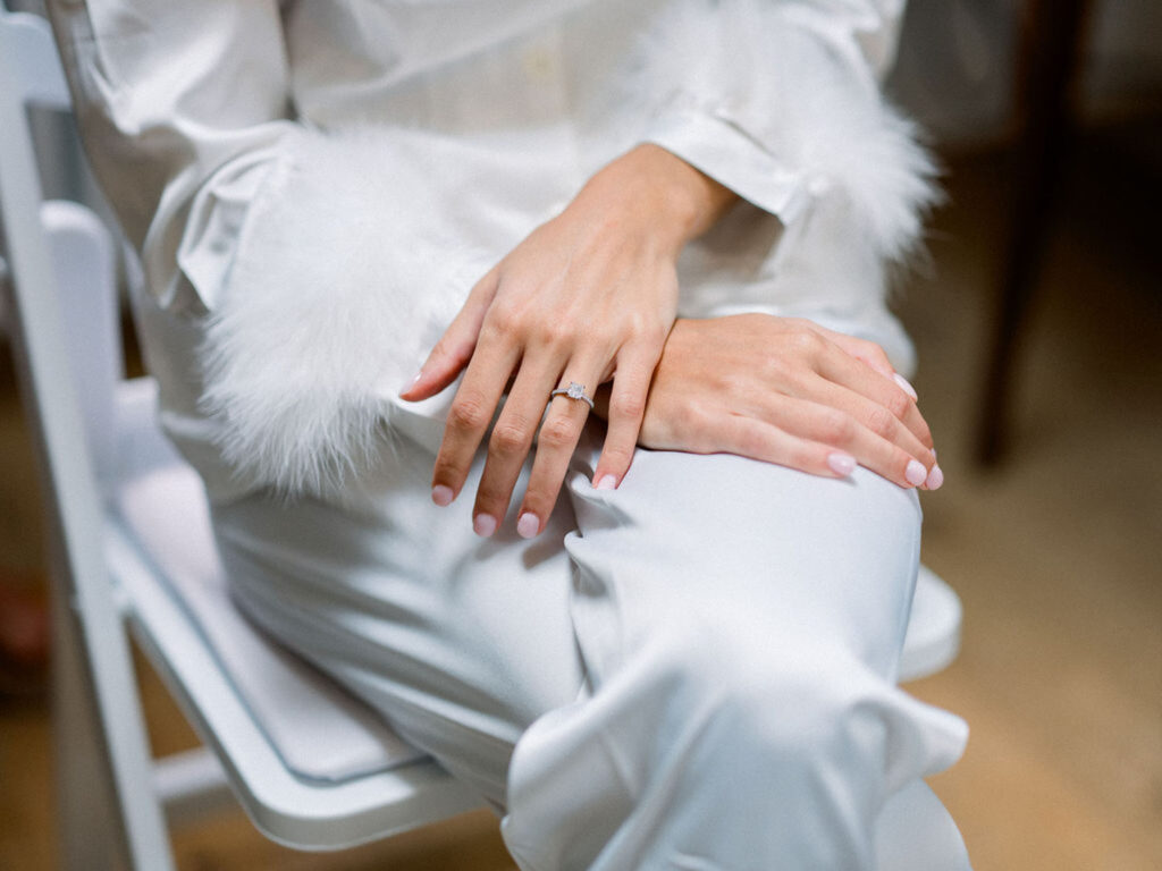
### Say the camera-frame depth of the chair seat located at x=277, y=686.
Approximately 94.0 cm.

